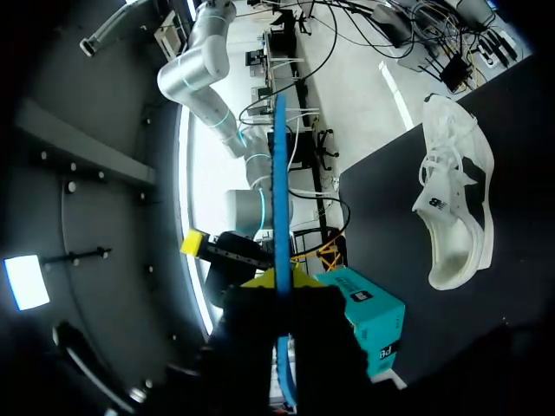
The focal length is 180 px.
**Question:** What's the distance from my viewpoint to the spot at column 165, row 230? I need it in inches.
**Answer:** 112.1 in

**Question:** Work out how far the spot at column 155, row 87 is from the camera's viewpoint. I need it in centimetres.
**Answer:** 285.3 cm

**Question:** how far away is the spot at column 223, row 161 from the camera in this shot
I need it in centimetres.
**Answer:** 322.8 cm

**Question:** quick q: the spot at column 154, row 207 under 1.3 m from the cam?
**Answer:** no

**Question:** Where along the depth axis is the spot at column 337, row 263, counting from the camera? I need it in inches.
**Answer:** 100.9 in

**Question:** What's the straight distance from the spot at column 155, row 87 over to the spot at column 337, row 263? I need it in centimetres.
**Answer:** 527.6 cm

